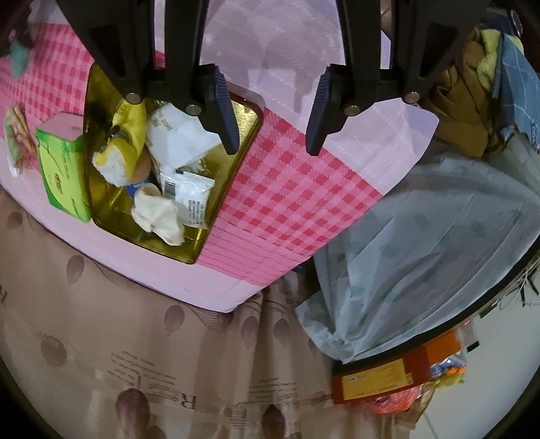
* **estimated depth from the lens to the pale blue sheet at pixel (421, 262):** 50.3 centimeters
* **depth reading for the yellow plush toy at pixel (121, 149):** 12.5 centimeters
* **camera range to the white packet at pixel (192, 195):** 20.6 centimeters
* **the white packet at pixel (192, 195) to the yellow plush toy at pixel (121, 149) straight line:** 9.4 centimeters
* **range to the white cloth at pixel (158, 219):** 20.2 centimeters
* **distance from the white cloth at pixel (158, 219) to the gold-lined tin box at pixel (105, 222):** 13.4 centimeters
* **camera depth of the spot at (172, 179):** 19.2 centimeters
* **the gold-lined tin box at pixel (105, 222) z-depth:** 23.6 centimeters
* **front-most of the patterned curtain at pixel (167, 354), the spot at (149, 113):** The spot at (149, 113)
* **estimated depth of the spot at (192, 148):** 18.0 centimeters
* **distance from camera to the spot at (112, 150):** 12.3 centimeters
